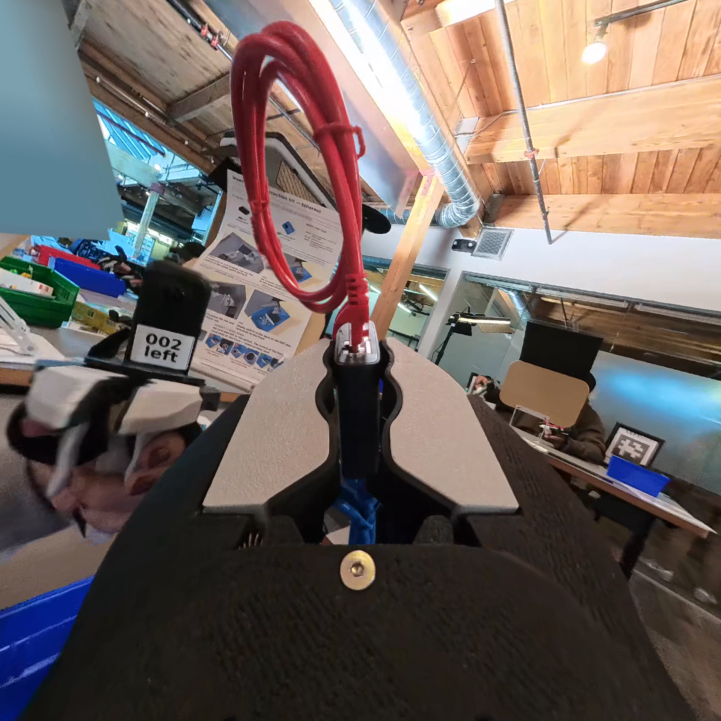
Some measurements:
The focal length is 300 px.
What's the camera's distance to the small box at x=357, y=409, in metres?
0.12 m.
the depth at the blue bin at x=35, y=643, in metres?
0.20 m.
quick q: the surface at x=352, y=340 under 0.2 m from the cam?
Yes.
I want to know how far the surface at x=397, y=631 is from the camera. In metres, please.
0.04 m.
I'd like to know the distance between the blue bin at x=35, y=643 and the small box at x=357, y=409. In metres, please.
0.29 m.
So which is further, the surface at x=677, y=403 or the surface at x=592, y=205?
The surface at x=592, y=205.
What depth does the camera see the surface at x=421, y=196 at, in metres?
3.14 m.
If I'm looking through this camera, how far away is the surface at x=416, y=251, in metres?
3.21 m.
